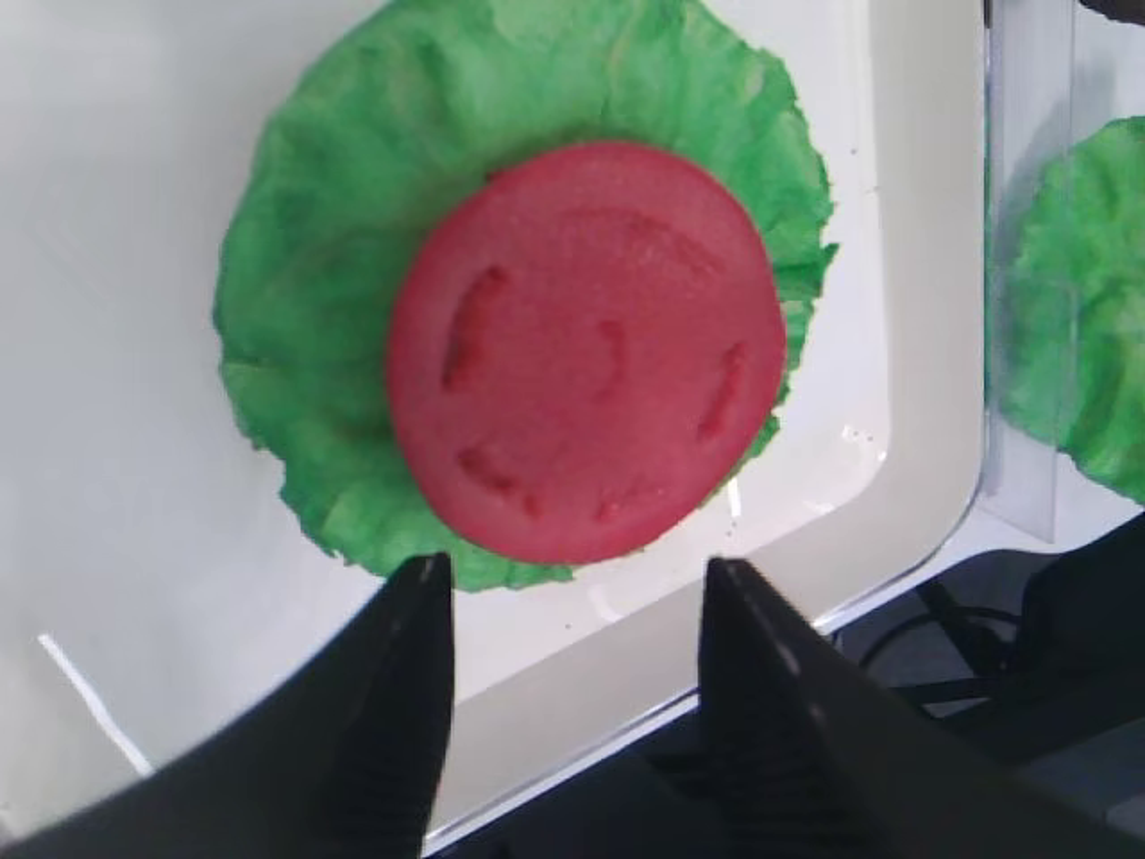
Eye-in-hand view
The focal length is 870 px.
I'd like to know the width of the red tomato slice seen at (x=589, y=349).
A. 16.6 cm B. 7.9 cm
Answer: B.
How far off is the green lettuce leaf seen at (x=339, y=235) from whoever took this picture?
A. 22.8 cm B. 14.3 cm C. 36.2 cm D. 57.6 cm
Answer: B.
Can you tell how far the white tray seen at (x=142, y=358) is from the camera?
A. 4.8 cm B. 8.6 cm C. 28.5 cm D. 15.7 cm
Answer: D.
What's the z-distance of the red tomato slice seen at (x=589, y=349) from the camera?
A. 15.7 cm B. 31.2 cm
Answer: A.
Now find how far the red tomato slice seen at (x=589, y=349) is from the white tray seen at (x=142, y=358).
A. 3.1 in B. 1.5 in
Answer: A.
